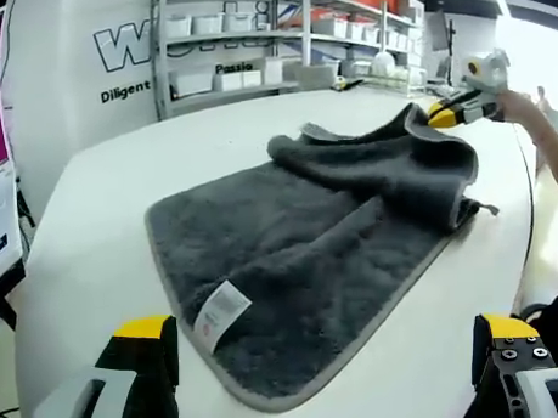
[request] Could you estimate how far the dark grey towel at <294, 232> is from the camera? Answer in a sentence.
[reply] From where the picture was taken, the dark grey towel at <294, 232> is about 10.5 in away.
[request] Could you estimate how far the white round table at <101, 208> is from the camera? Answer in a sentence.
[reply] From where the picture was taken, the white round table at <101, 208> is about 14.8 in away.
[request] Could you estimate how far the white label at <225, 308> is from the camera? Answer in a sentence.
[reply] From where the picture was taken, the white label at <225, 308> is about 7.0 in away.
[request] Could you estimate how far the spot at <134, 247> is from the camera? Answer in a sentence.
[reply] From where the picture was taken, the spot at <134, 247> is about 11.1 in away.
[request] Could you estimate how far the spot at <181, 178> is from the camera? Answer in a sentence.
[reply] From where the picture was taken, the spot at <181, 178> is about 17.3 in away.
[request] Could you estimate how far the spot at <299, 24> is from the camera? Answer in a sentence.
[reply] From where the picture was taken, the spot at <299, 24> is about 107.0 in away.
